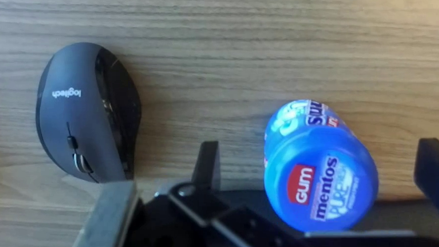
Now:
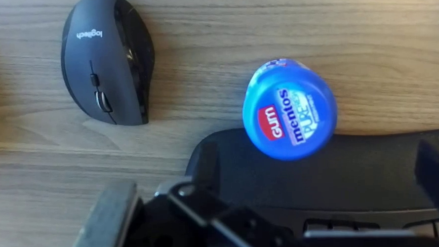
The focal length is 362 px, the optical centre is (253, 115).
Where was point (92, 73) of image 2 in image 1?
[69, 135]
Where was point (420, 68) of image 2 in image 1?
[435, 130]
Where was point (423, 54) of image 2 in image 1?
out of view
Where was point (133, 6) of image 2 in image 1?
[117, 57]
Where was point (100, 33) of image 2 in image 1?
[78, 93]
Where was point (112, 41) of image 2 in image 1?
[92, 100]
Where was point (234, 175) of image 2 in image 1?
hidden
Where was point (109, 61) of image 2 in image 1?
[88, 122]
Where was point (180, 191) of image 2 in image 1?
on the gripper
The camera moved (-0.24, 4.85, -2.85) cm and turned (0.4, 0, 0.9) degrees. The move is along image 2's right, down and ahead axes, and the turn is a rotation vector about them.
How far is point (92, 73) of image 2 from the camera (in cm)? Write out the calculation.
Match in image 1: (69, 135)
Lens distortion: small
Without the rotation = (69, 135) rotated by (-0.4, 0, -0.9) degrees = (69, 140)
Shift in y = 140 − 73 = 67 px
Pixels from centre = 140 − 115 = 25 px
Depth = (focal length × move down − pixels from centre × move ahead) / shift = (362 × 4.85 − 25 × (-2.85)) / 67 = (1755.7 − (-71.25)) / 67 = 1826.95 / 67 = 27.3 cm
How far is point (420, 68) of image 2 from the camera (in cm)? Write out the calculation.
Match in image 1: (435, 130)
Lens distortion: small
Without the rotation = (435, 130) rotated by (-0.4, 0, -0.9) degrees = (435, 130)
Shift in y = 130 − 68 = 62 px
Pixels from centre = 130 − 115 = 15 px
Depth = (focal length × move down − pixels from centre × move ahead) / shift = (362 × 4.85 − 15 × (-2.85)) / 62 = (1755.7 − (-42.75)) / 62 = 1798.45 / 62 = 29.0 cm
